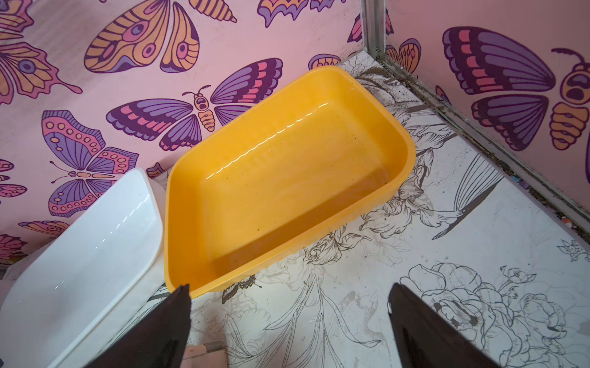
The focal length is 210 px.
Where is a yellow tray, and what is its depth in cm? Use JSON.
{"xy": [314, 156], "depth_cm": 35.7}
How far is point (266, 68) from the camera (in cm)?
44.9
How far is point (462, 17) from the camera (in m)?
0.27
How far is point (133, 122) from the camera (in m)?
0.45
